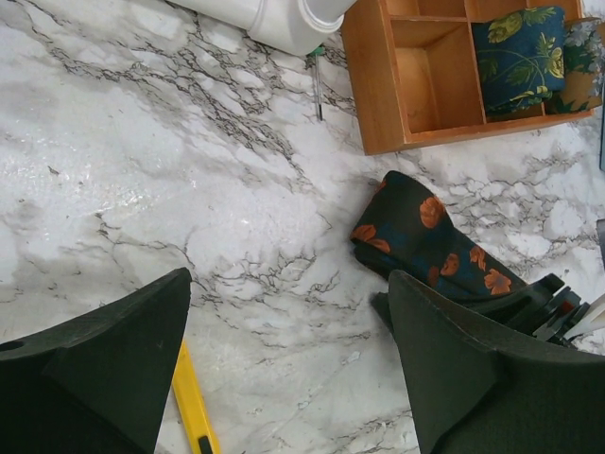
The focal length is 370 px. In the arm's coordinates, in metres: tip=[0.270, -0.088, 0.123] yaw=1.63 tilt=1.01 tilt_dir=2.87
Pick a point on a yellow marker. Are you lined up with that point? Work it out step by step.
Yellow marker: at (200, 434)
Where the gripper would land if lowered vertically: (218, 267)
Error right in the image ≈ -0.012 m
Error up in the image ≈ -0.104 m
Image right, in the arm's axes = (cos(yaw), sin(yaw)) = (cos(1.63), sin(1.63)) = (-0.059, 0.998)
Image up, in the arm's axes = (-sin(yaw), cos(yaw)) = (-0.998, -0.059)
Move = error right × image right + error up × image up = -0.012 × (-0.059, 0.998) + (-0.104) × (-0.998, -0.059) = (0.104, -0.006) m
Goal = tip + move = (0.270, -0.088) + (0.104, -0.006) = (0.374, -0.094) m
Length of the move = √(0.104² + (-0.006)²) = 0.104 m
Lined up (within 0.02 m)? 0.104 ≥ 0.02, so no
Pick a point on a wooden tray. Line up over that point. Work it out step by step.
Wooden tray: at (410, 49)
Where the gripper would land if lowered vertically: (218, 267)
Error right in the image ≈ 0.163 m
Error up in the image ≈ 0.187 m
Image right, in the arm's axes = (cos(yaw), sin(yaw)) = (cos(1.63), sin(1.63)) = (-0.059, 0.998)
Image up, in the arm's axes = (-sin(yaw), cos(yaw)) = (-0.998, -0.059)
Move = error right × image right + error up × image up = 0.163 × (-0.059, 0.998) + 0.187 × (-0.998, -0.059) = (-0.196, 0.152) m
Goal = tip + move = (0.270, -0.088) + (-0.196, 0.152) = (0.074, 0.064) m
Length of the move = √((-0.196)² + 0.152²) = 0.248 m
Already lined up (within 0.02 m)? 0.248 ≥ 0.02, so no
